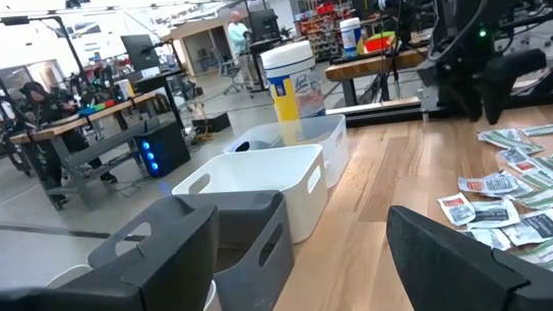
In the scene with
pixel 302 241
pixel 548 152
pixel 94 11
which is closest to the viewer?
pixel 302 241

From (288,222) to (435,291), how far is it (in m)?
0.29

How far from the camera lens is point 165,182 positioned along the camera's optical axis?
3.31 metres

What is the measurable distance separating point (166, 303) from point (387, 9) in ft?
6.00

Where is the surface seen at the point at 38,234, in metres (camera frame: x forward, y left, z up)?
(2.941, 2.152, -0.712)

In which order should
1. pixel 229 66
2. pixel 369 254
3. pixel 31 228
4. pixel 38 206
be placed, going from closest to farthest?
pixel 369 254 → pixel 31 228 → pixel 38 206 → pixel 229 66

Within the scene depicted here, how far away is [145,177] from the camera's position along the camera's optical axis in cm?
362.6

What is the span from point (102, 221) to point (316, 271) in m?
2.94

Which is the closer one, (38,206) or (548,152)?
(548,152)

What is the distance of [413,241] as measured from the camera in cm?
8.9

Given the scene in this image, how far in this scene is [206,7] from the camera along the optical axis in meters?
5.50

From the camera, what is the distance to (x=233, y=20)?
5.32m

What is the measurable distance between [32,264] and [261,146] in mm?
2599

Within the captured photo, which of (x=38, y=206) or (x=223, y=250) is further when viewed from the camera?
(x=38, y=206)

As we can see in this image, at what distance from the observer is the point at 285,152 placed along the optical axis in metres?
0.51

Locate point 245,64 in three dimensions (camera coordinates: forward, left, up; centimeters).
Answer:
(563.0, 52.3, 153.6)

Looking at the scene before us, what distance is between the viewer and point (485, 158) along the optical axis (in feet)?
1.58

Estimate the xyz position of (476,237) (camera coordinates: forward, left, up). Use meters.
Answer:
(0.335, -0.208, -0.085)

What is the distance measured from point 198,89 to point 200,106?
477mm

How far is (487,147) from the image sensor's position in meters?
0.51

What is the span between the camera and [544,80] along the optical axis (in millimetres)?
604

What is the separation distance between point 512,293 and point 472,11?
46.2cm
